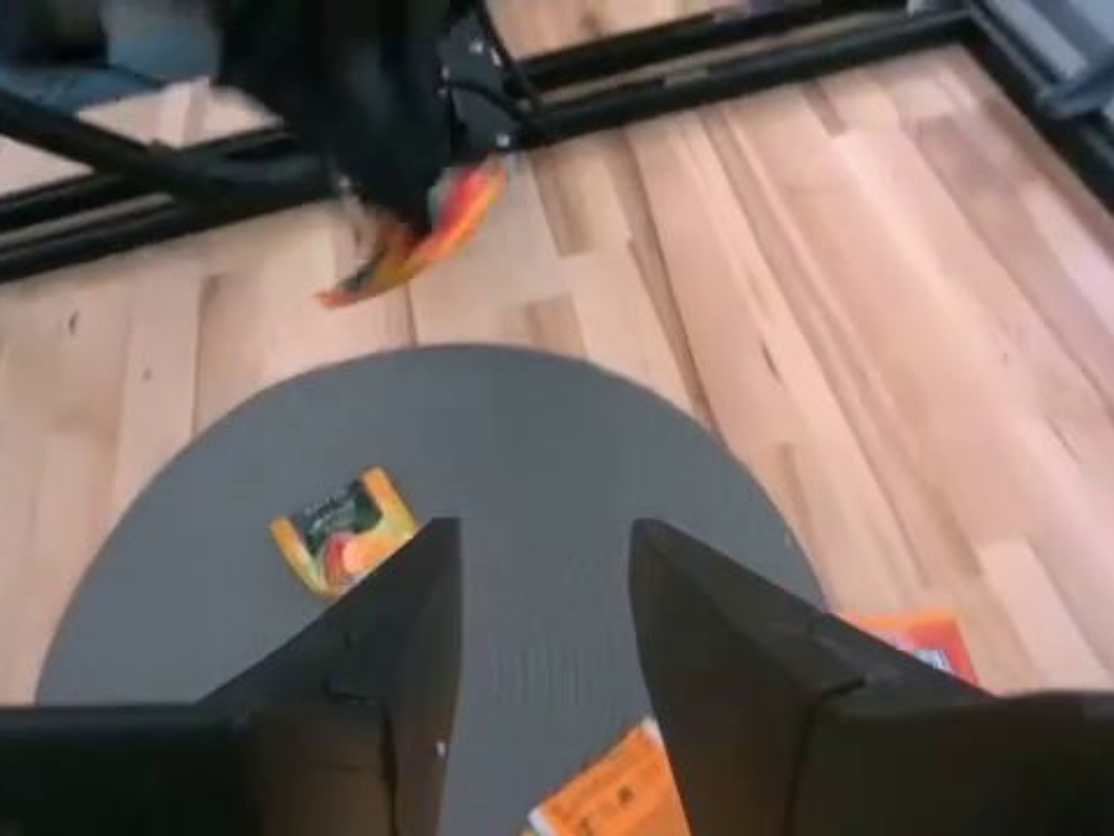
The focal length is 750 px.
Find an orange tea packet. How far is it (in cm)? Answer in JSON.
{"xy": [344, 532], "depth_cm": 37.3}
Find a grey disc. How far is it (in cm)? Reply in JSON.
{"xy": [530, 449], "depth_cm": 38.8}
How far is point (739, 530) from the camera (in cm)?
34.9
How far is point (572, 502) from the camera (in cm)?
37.0
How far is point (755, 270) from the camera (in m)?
0.426
